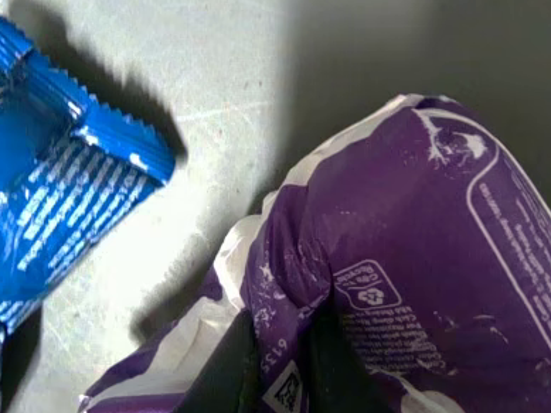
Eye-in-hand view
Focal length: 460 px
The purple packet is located 0.040 metres from the end effector's fingertips.
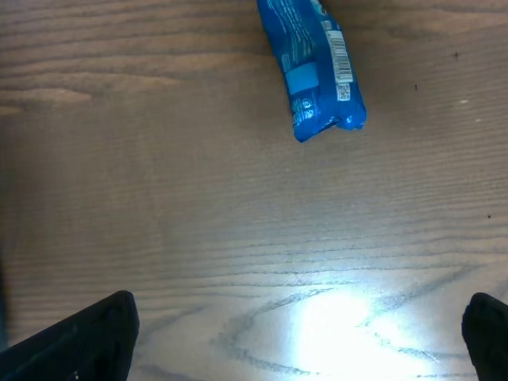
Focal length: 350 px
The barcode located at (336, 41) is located 0.195 metres from the end effector's fingertips.
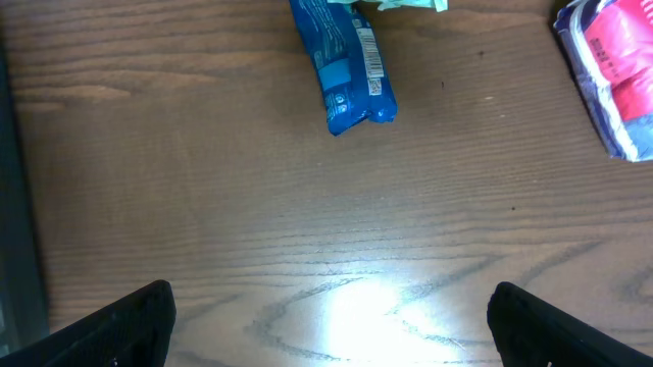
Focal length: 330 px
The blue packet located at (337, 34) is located 0.196 metres from the end effector's fingertips.
